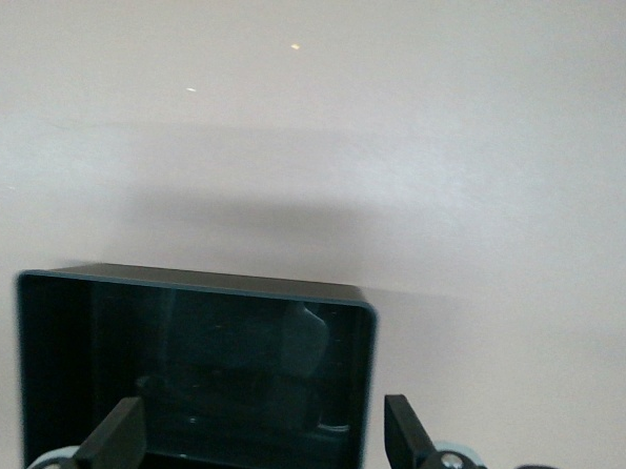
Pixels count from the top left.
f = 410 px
Give me the depth of the box located at x=196, y=368. Roughly is fine. Reply in plain English. That's 45 cm.
What left-right shift would put the TCP in line with the box located at x=196, y=368? Roughly is fine. Reply in plain English. Best guess: 9 cm left.
